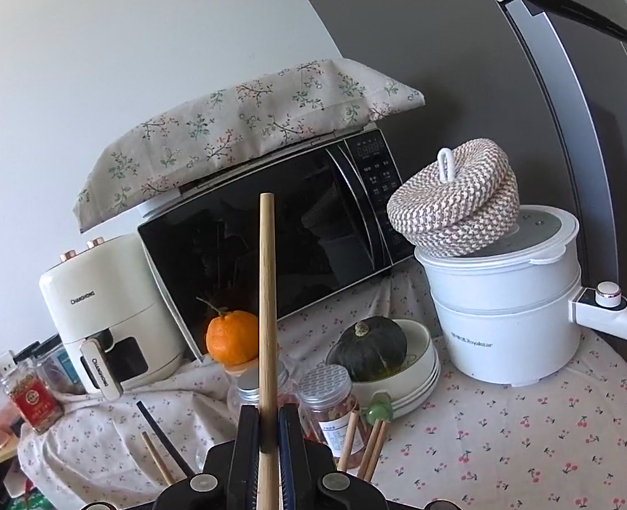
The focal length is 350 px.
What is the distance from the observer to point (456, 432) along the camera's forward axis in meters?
0.350

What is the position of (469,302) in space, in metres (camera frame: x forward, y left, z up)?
(0.373, -0.183, -0.047)

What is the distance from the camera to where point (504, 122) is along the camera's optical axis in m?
0.514

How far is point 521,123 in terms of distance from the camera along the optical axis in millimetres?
480

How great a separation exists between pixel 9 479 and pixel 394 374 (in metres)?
1.012

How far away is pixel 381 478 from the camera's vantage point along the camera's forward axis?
0.324 meters

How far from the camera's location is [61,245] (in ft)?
2.379

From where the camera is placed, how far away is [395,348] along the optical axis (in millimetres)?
429

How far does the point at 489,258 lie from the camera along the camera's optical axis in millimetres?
347

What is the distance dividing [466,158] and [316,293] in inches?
13.14

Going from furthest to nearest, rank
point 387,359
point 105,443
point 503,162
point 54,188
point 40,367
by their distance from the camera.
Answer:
point 54,188 > point 40,367 > point 105,443 > point 387,359 > point 503,162

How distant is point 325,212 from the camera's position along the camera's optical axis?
584 mm

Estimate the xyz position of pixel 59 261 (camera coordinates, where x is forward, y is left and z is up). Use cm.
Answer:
(72.5, 64.7, 1.5)

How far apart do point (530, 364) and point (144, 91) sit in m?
0.977

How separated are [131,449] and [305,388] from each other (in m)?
0.407

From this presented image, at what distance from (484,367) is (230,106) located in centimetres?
51.6

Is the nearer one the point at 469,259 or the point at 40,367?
the point at 469,259

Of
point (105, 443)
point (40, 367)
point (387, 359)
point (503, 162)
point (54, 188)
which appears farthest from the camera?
point (54, 188)

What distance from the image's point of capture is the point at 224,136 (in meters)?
0.501

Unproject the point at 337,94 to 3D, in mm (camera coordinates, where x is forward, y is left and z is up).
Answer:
(544, -46, 273)

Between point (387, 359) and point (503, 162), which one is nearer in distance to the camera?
point (503, 162)

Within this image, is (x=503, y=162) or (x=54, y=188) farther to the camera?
(x=54, y=188)

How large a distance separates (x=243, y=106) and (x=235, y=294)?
0.997 ft
